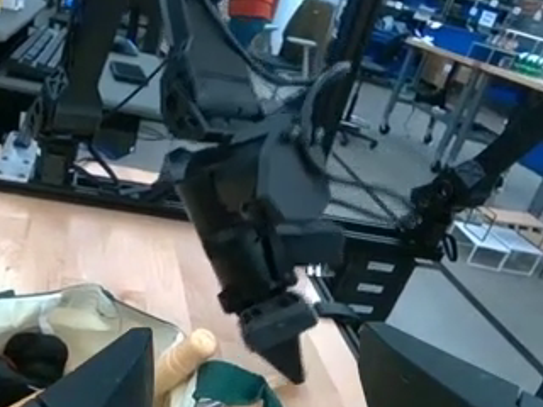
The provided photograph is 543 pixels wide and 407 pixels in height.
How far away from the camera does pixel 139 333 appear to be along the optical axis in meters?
0.10

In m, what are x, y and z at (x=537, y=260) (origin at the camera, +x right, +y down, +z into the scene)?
(1.619, 0.360, 3.580)

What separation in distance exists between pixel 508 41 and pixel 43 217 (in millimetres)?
5099

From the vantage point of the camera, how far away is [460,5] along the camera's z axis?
18.108 feet

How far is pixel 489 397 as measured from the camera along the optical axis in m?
0.07

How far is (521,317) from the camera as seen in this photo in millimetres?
2970

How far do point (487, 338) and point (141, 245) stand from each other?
2327mm

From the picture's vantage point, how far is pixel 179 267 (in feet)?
2.27

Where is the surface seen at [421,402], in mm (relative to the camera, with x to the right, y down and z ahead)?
(22, 29, 81)

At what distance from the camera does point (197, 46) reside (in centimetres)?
44.9

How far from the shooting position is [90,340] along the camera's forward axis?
1.080 ft

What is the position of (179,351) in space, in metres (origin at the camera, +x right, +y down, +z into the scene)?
(-0.051, 0.082, 0.294)

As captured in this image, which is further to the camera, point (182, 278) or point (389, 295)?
point (389, 295)

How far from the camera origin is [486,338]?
8.654 ft

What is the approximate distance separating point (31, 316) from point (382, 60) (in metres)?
5.90

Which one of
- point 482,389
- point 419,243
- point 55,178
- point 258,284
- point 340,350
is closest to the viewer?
point 482,389

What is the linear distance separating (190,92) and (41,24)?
108.0 cm

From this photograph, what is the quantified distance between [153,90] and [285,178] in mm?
920

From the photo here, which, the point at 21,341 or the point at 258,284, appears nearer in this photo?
the point at 21,341

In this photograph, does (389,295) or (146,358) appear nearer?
(146,358)

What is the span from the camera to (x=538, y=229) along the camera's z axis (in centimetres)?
374.8

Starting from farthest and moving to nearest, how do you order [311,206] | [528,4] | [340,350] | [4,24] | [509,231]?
[528,4], [509,231], [4,24], [340,350], [311,206]

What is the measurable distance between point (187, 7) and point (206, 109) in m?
0.10
